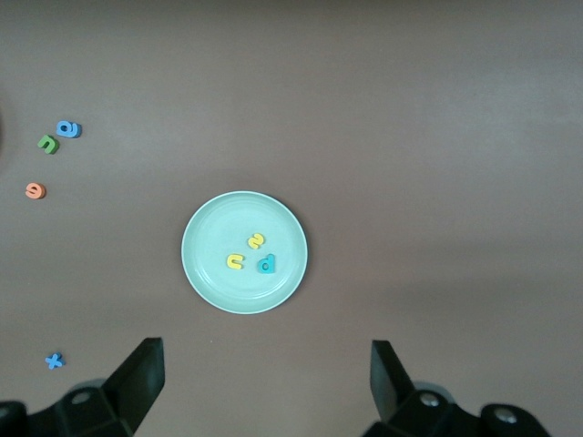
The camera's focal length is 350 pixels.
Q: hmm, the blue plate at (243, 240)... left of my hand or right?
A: Left
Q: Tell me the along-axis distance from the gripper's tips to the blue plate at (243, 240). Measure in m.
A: About 0.411 meters
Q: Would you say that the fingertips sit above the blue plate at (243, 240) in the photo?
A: No
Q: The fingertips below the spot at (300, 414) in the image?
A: No
